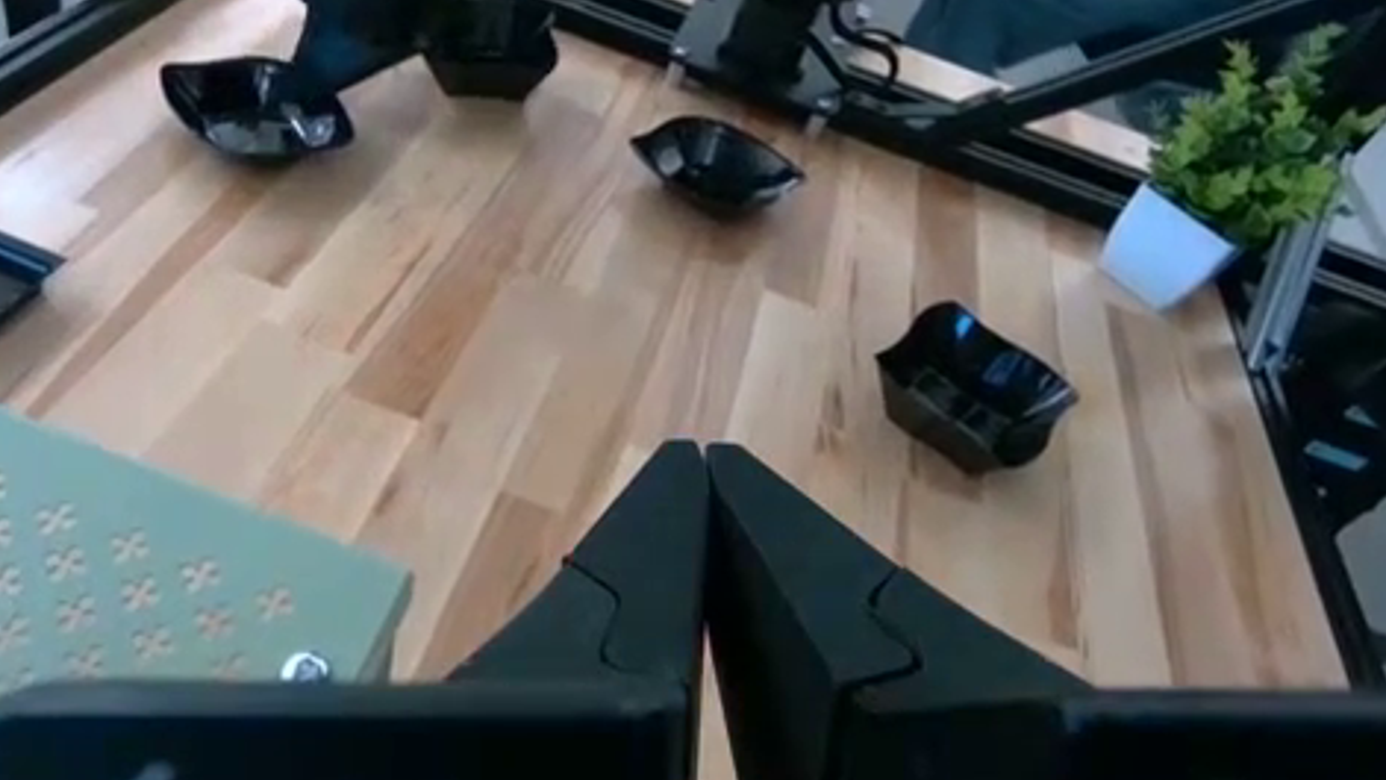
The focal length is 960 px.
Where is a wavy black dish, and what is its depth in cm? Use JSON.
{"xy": [978, 395], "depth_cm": 48.7}
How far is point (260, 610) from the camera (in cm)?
19.0
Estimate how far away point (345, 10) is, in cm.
44.4
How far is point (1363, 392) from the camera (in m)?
0.69
